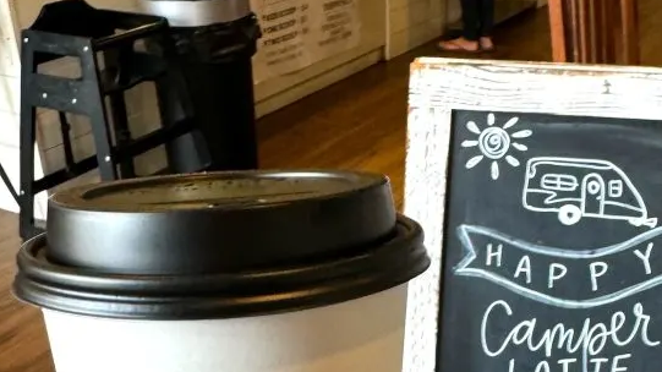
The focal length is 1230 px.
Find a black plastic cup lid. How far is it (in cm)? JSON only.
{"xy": [222, 244], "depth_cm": 26.3}
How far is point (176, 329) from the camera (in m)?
0.27
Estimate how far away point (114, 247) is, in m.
0.27
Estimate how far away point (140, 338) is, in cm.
26.8
